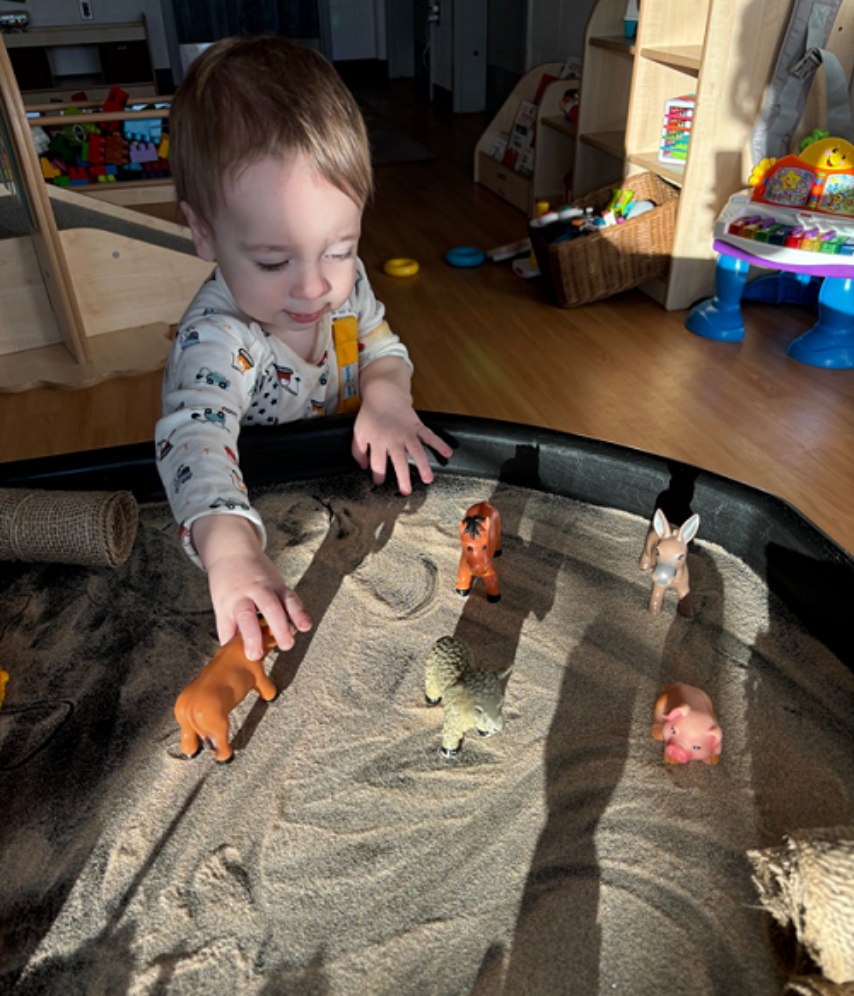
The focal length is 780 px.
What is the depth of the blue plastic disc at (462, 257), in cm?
233.6
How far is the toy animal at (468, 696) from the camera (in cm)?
71.9
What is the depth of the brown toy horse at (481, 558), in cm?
85.6
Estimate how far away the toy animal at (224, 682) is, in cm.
69.4
